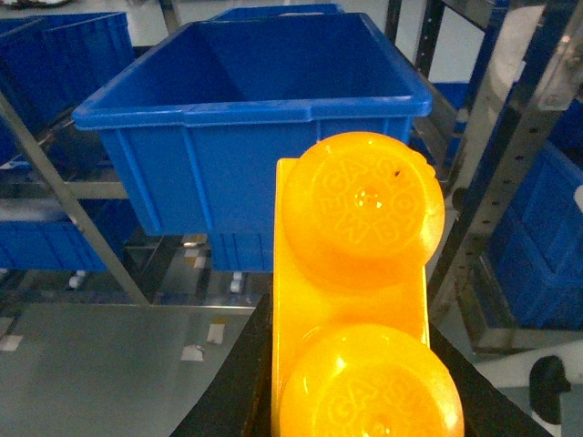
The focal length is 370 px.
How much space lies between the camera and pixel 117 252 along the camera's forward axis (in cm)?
81.0

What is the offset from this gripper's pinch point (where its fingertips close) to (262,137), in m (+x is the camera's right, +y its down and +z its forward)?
(-0.047, -0.115, 0.277)

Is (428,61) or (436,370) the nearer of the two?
(436,370)

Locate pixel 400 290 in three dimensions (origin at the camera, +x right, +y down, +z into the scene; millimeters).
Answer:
(20, 12, 75)

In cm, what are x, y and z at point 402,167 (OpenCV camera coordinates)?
(1.8, -1.1, 6.6)

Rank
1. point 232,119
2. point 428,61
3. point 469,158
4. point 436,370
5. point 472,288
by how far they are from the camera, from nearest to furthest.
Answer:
point 436,370
point 232,119
point 469,158
point 472,288
point 428,61

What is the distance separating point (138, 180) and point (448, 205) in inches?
18.68

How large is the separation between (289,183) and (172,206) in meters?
0.405

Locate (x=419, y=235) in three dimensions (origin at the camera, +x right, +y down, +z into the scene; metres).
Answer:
(0.020, 0.001, 0.064)

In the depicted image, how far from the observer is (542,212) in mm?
652

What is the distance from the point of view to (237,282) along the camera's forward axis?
3.180 feet

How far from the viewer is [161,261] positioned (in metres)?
1.015

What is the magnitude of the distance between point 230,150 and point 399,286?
0.341 metres

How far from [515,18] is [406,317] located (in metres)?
0.469

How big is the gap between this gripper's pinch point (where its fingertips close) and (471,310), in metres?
0.820

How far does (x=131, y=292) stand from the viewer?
884 mm

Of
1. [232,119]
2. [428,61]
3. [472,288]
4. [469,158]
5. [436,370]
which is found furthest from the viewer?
[428,61]

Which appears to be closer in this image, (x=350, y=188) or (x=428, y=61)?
(x=350, y=188)

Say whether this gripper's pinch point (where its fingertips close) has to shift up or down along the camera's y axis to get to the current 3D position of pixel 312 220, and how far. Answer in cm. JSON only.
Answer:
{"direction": "up", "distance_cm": 2.4}

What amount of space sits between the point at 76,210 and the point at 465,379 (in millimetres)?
759

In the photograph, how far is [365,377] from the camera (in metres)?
0.061

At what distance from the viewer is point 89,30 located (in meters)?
0.930

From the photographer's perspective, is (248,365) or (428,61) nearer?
(248,365)

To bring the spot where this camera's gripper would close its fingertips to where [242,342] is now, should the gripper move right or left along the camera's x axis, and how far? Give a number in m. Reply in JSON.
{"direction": "left", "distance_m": 0.021}

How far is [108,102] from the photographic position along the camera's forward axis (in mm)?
412

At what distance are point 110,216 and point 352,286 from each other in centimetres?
105.6

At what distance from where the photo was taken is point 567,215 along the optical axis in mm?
587
